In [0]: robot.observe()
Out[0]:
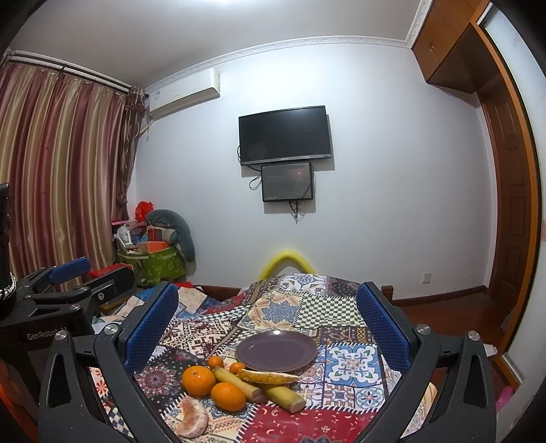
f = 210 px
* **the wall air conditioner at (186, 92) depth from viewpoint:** 1.657 m.
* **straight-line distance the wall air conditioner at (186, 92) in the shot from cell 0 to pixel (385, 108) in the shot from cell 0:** 1.831 m.
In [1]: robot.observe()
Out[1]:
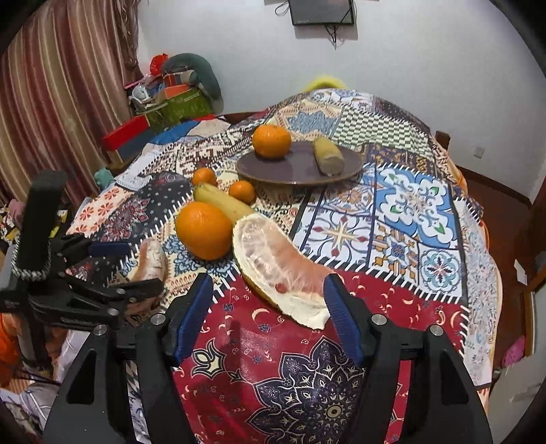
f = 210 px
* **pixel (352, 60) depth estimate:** 0.973 m.
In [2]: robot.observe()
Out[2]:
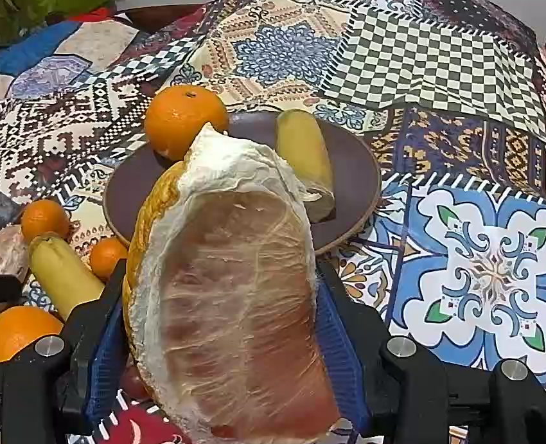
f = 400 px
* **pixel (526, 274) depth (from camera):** 0.229 m.
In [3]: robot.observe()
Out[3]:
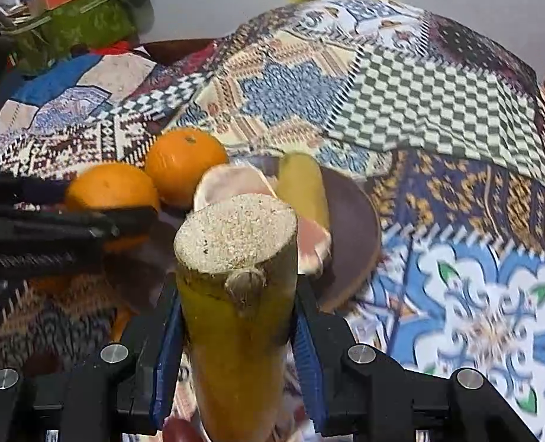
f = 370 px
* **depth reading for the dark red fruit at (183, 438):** 0.158 m.
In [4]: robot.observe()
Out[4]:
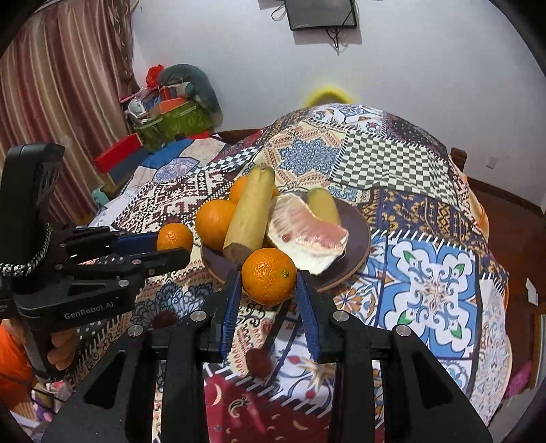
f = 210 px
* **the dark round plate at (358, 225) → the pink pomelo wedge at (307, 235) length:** 0.082 m.
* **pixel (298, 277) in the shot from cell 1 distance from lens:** 0.163 m.
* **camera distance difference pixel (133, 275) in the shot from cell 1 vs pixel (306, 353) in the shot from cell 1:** 0.065 m.
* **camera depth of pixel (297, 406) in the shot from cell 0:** 0.260 m.
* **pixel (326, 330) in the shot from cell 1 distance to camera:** 0.145 m.
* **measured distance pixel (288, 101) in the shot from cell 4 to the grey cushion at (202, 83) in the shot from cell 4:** 0.678 m.
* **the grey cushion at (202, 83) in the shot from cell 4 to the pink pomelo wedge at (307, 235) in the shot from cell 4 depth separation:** 1.098 m.
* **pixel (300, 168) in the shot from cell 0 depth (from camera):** 1.536 m.
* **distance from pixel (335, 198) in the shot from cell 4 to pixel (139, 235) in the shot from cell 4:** 0.240 m.
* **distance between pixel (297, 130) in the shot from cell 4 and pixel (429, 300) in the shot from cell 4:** 0.431 m.
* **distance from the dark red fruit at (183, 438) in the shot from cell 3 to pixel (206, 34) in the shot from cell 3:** 1.661 m.
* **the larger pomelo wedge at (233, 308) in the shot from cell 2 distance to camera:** 0.100 m.
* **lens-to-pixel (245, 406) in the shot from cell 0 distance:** 0.281 m.
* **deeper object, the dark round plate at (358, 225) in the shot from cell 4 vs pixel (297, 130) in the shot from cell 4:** Pixel (297, 130) in the shot from cell 4.
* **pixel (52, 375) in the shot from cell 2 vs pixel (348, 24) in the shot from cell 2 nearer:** Pixel (52, 375) in the shot from cell 2.
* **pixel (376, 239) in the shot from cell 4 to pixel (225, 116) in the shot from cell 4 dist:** 1.685 m.
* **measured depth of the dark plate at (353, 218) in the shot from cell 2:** 0.236 m.
